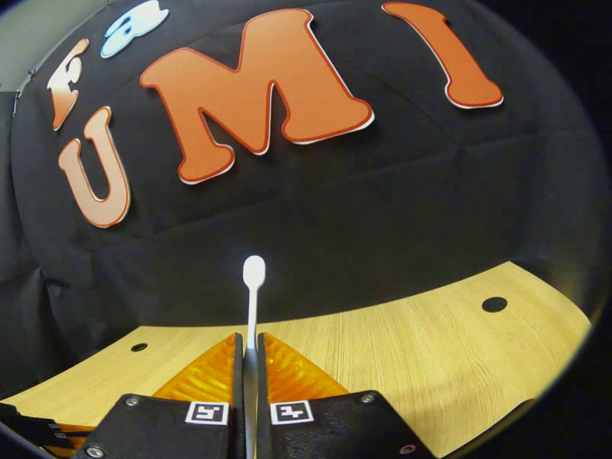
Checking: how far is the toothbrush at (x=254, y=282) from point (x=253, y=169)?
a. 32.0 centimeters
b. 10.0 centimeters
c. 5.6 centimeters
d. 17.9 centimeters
a. 32.0 centimeters
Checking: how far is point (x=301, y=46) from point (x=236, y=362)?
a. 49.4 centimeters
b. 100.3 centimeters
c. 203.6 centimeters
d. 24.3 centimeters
a. 49.4 centimeters
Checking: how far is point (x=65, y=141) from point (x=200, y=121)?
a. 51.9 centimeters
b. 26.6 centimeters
a. 51.9 centimeters
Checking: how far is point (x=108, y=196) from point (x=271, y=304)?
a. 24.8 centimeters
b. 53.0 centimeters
b. 53.0 centimeters
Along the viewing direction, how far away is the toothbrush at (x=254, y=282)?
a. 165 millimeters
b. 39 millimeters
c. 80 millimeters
a. 165 millimeters
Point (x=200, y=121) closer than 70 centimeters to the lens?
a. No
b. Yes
b. Yes
